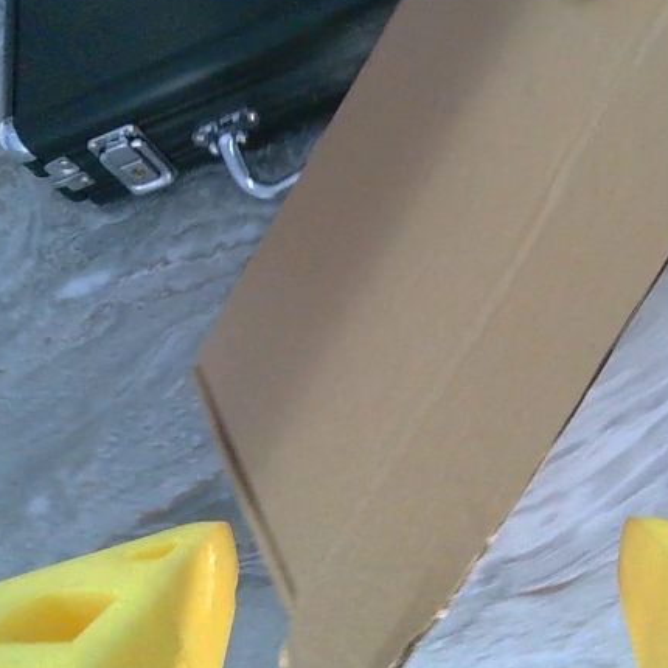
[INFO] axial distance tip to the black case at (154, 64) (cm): 23
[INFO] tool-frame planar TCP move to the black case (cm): left 13, up 6
